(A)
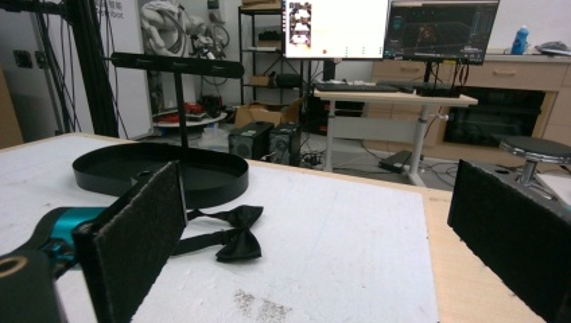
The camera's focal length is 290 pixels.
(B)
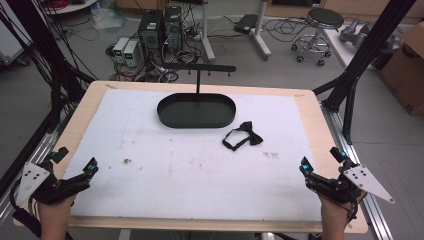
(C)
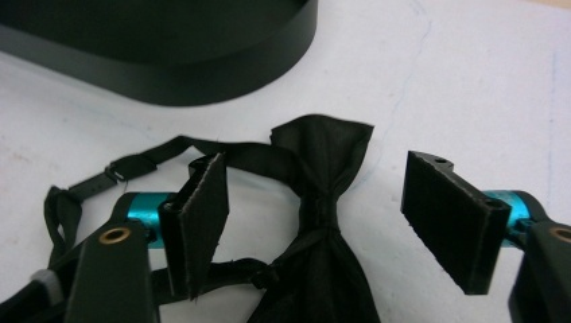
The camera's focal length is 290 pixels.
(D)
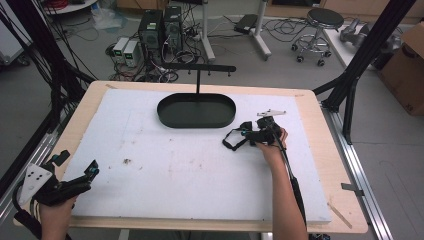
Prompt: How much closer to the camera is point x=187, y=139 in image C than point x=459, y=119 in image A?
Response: 7.3 ft.

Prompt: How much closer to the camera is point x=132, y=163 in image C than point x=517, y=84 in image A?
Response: 6.4 ft.

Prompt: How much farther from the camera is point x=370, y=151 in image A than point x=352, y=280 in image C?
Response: 8.4 ft.

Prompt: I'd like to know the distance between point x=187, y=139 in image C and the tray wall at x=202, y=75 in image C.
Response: 0.1 ft.

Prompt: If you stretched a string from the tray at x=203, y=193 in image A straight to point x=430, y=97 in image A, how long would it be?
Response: 4.5 ft.

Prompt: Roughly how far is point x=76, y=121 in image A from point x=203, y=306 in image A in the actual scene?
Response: 4.8 ft.

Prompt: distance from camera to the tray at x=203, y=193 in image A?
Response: 1.3 ft.

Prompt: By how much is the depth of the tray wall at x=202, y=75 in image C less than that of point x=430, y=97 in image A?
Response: 4.2 ft.

